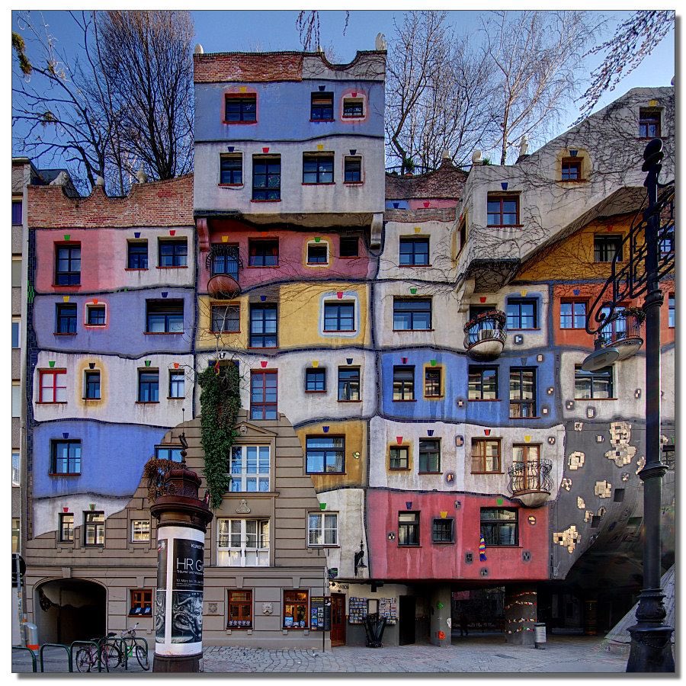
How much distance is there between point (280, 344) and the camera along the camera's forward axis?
13.1 metres

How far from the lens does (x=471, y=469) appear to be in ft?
42.2

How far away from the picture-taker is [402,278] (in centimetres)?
1338

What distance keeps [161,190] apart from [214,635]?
29.3 feet

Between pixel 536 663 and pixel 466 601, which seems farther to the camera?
pixel 466 601

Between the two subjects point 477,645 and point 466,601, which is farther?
point 466,601

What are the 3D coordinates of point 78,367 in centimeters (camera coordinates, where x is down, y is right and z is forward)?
(48, -524, 1281)

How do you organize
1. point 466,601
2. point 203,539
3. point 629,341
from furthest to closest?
point 466,601 > point 629,341 > point 203,539

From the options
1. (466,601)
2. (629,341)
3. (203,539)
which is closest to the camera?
(203,539)

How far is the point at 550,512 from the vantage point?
1277 centimetres

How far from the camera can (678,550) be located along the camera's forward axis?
862 centimetres

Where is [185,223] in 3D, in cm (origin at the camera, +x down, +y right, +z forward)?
(-248, -327, 1345)

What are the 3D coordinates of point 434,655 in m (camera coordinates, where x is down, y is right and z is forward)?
(5.66, 1.66, 11.70)

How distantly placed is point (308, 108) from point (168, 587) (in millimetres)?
9298

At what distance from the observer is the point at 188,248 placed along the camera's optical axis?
13469 millimetres

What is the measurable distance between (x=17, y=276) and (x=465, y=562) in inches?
415

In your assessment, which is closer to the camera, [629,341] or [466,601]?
[629,341]

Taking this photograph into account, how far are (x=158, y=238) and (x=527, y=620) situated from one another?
11.0 metres

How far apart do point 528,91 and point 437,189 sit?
123 inches

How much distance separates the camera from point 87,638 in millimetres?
12406

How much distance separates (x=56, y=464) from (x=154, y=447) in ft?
6.43

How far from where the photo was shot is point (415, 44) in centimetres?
1098

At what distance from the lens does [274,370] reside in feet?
43.0
